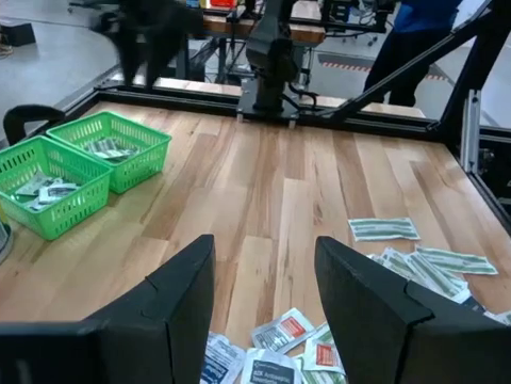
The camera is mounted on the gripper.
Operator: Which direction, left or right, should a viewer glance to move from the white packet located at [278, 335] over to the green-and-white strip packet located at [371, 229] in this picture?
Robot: right
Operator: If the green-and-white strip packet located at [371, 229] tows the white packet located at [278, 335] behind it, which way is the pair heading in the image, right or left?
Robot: right
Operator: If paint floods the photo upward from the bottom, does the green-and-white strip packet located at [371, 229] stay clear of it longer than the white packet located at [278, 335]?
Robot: yes
